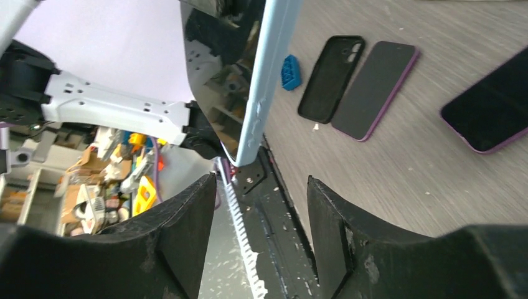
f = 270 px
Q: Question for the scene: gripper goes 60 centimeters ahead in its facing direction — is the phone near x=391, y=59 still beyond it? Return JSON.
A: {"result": false}
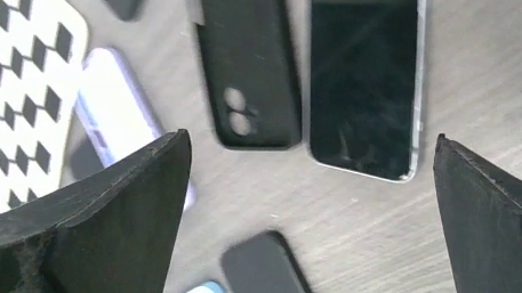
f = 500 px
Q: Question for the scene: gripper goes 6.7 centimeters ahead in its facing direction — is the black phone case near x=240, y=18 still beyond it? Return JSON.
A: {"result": true}
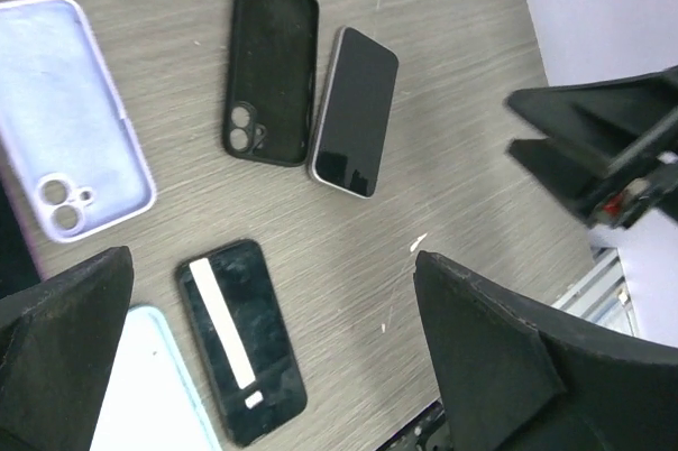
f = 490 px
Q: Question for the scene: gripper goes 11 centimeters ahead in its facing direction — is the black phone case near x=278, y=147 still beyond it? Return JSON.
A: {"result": true}
